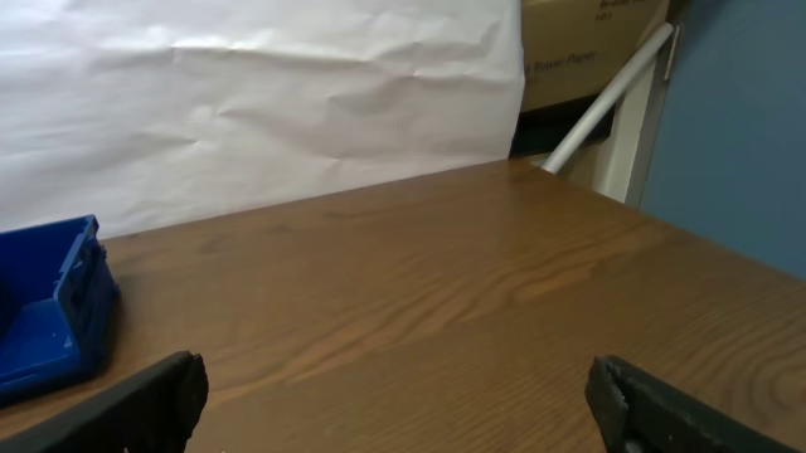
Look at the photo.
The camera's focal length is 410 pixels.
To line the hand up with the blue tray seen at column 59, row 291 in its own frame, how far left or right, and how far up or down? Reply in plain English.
In gripper coordinates, pointing the fingers straight at the blue tray seen at column 59, row 291 calls for a shift of 25.2 centimeters left and 10.6 centimeters down.
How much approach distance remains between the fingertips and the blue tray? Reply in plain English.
Depth-wise, along the approach, the blue tray lies in front of the fingers by 16.3 centimeters.
